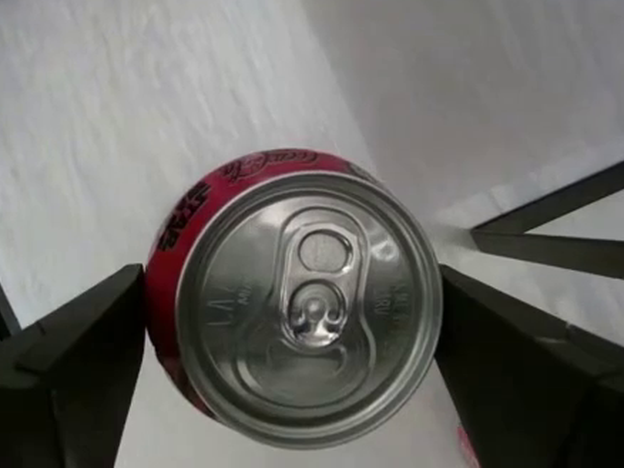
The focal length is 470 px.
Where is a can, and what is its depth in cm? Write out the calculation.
Location: (294, 276)
Endpoints: (186, 193), (399, 407)
Span in the image = sqrt((399 - 186)^2 + (407 - 193)^2) = 302 px
True span: about 6.2 cm
Distance = focal length * true span / span in the image = 470 * 6.2 / 302 = 9.6 cm
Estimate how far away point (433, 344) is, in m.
0.094
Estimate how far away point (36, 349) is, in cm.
6.7
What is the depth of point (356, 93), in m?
0.216
